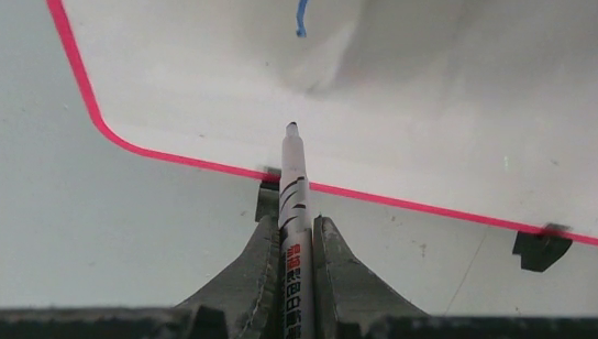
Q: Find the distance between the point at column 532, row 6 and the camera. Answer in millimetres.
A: 148 millimetres.
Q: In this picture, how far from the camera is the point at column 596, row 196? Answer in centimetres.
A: 22.3 centimetres.
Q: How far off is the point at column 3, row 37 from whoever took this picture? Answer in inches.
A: 10.5 inches.
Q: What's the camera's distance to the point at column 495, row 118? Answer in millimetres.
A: 192 millimetres.
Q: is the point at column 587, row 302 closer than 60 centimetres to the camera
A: Yes.
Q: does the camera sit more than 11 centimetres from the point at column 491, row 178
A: Yes.
